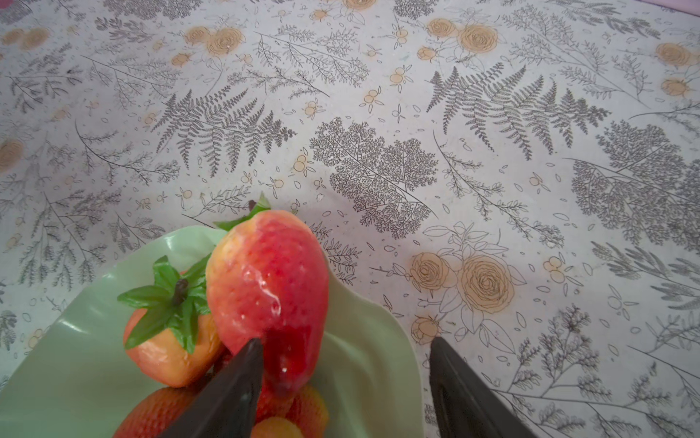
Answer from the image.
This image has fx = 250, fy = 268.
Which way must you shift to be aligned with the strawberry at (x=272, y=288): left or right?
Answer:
left
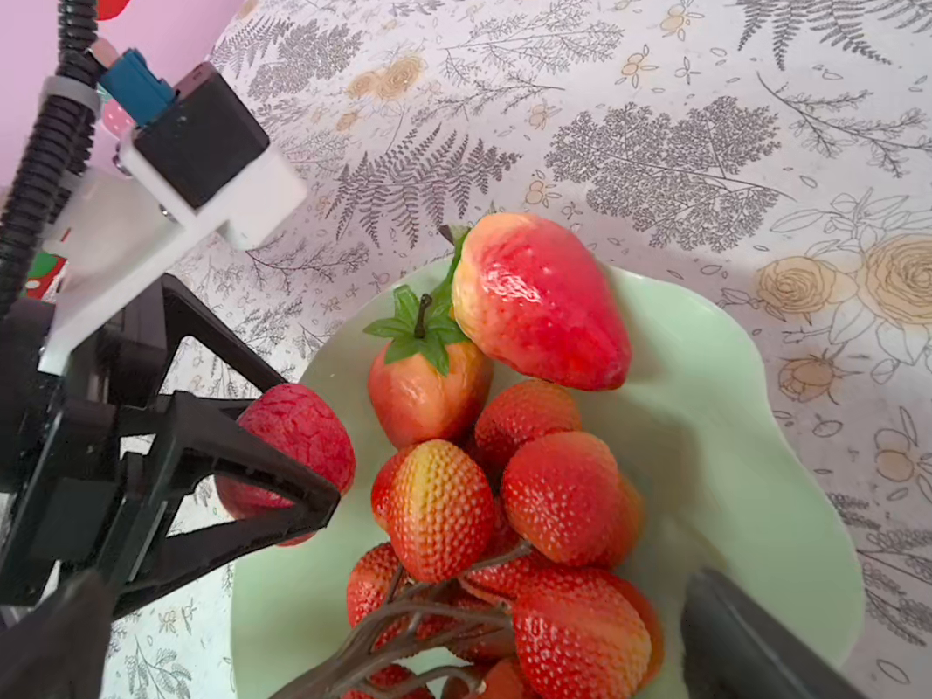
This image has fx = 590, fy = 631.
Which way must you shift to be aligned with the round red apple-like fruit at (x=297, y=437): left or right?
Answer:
left
